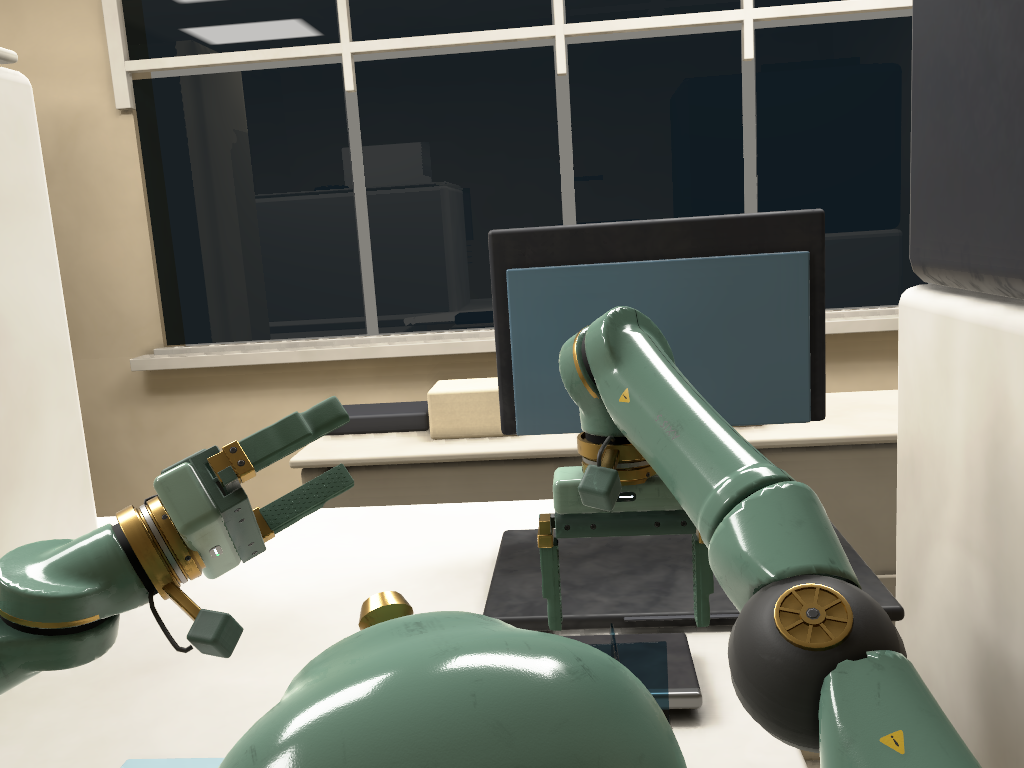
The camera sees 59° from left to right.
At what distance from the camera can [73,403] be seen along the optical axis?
140.0cm

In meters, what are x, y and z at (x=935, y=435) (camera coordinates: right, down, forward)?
(0.716, 0.087, 1.516)

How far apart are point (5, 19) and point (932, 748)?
13.292 feet

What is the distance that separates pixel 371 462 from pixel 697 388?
0.91 meters

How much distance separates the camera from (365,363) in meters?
3.60

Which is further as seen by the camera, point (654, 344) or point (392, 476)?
point (392, 476)

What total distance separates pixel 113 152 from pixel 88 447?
1214 millimetres

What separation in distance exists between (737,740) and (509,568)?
483 mm

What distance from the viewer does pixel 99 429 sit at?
146.97 inches

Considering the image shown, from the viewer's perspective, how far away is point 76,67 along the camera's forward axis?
3.48 m

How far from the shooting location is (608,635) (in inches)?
41.28

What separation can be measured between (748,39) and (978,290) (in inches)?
84.77

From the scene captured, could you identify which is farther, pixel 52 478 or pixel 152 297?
pixel 152 297

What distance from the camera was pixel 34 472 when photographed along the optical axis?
1.29m

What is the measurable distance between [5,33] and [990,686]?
3.87 metres

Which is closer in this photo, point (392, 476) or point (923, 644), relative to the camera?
point (923, 644)

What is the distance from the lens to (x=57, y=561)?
0.59 metres

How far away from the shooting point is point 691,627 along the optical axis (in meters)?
1.11

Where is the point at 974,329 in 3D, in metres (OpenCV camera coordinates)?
(0.692, -0.082, 1.343)

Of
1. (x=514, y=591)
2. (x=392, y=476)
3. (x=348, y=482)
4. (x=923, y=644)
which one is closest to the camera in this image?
(x=348, y=482)

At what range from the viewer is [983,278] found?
133.8 centimetres

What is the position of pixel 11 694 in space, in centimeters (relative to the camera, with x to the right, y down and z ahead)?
(-58.8, 36.5, 105.5)

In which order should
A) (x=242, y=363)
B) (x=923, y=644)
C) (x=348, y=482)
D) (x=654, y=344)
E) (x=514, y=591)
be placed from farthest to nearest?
(x=242, y=363) > (x=923, y=644) > (x=514, y=591) > (x=348, y=482) > (x=654, y=344)
